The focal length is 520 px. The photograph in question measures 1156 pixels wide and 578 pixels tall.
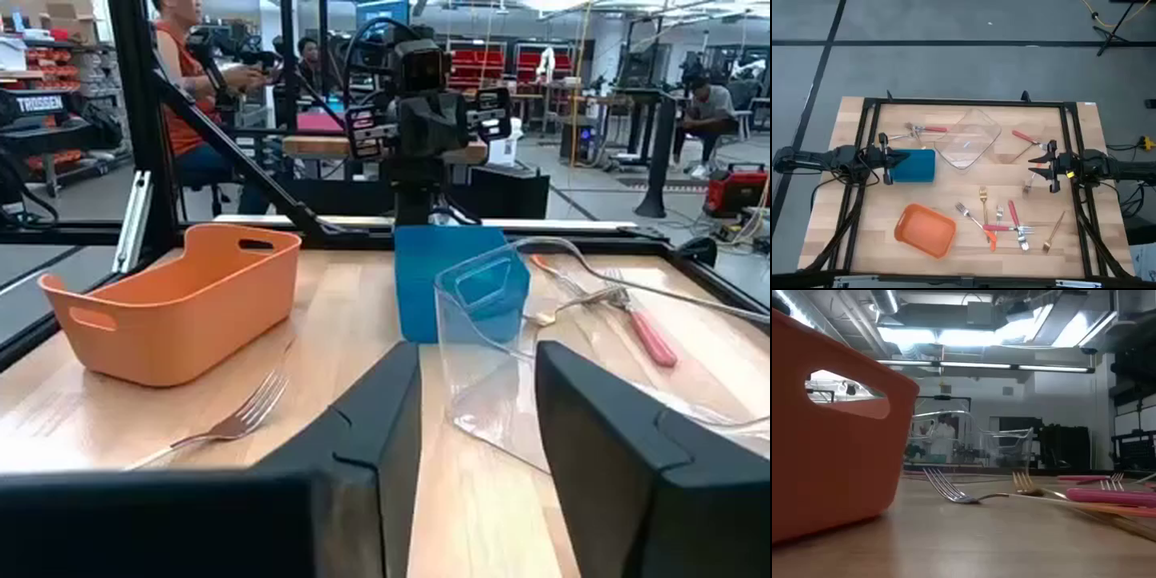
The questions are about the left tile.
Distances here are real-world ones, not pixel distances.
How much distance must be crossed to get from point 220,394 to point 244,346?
0.250 ft

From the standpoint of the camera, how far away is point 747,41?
13.364 feet

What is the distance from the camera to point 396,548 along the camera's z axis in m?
0.07

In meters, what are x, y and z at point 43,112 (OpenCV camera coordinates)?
(-0.545, -0.282, 0.872)

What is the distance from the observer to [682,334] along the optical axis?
50.6cm

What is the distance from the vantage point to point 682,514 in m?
0.05

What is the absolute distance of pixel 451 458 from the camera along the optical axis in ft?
1.13

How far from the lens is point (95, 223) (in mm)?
823

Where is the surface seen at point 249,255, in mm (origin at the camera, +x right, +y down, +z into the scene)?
(-145, -37, 575)

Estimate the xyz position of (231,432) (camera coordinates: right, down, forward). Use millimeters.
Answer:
(-106, 100, 371)

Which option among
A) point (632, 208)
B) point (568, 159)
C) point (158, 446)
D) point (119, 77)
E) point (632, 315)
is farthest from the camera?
point (568, 159)

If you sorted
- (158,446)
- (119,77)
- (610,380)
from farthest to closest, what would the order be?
(119,77)
(158,446)
(610,380)

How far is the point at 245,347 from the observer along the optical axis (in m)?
0.49

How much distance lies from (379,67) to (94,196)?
3.65 m

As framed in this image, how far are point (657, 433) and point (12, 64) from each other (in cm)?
483.5

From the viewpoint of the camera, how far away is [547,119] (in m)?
4.40

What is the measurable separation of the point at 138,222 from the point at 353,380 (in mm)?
438

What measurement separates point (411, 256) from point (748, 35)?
501.5cm

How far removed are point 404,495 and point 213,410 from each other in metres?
0.35

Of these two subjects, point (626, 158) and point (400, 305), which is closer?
point (400, 305)

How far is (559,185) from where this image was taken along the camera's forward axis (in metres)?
4.20

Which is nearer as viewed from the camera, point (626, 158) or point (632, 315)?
point (632, 315)

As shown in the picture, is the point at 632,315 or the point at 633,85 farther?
the point at 633,85
